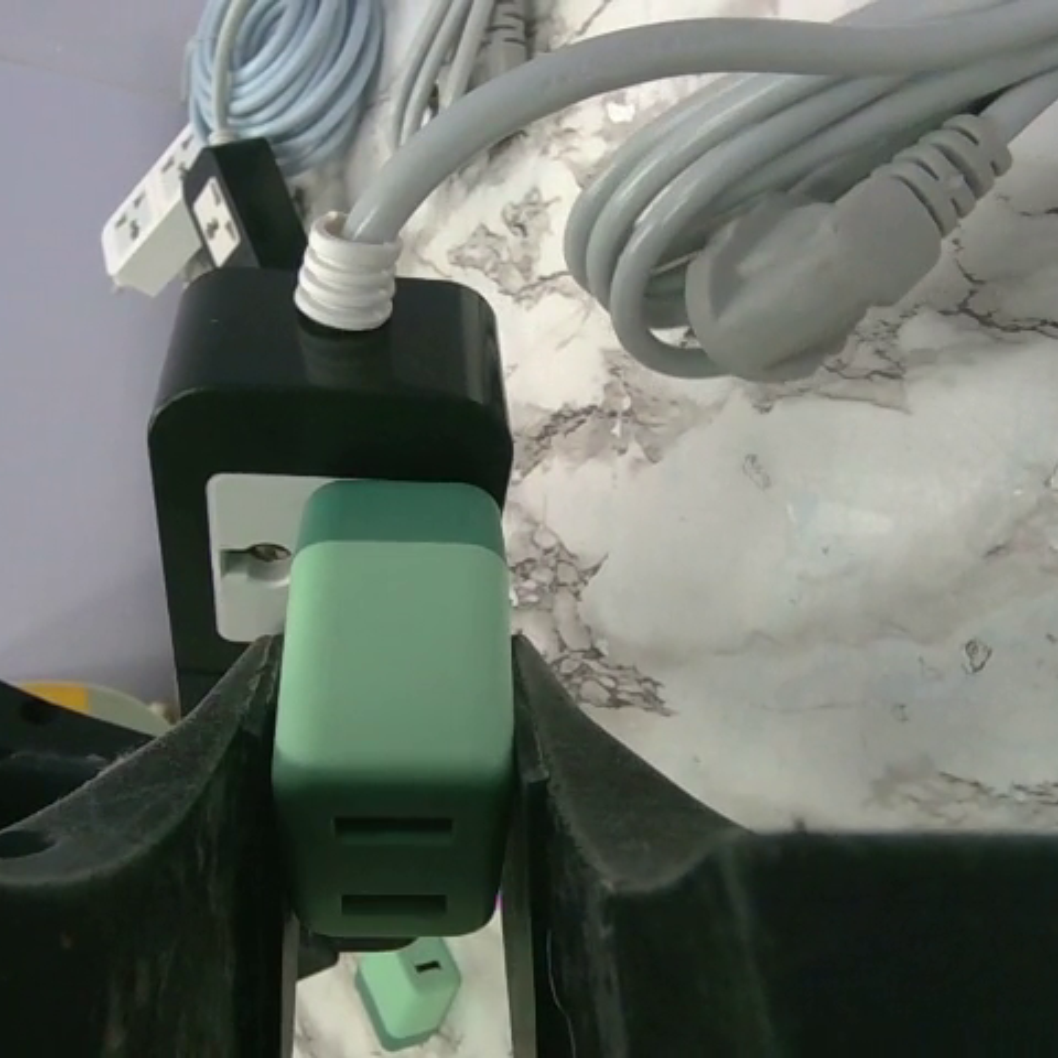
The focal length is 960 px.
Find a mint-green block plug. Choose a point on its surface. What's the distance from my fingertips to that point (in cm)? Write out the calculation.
Where the fingertips would meet: pixel (403, 656), depth ~ 14.9 cm
Mint-green block plug: pixel (402, 979), depth ~ 41.4 cm
Ahead = object depth - fingertip depth = 41.4 - 14.9 = 26.5 cm
Right of the fingertips ~ -1.0 cm
Down from the fingertips ~ 17.4 cm
Distance = sqrt(ahead**2 + right**2 + down**2) = sqrt(26.5**2 + (-1.0)**2 + 17.4**2) = 31.7 cm
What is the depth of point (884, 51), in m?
0.14
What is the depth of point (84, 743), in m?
0.24
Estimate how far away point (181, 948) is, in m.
0.08
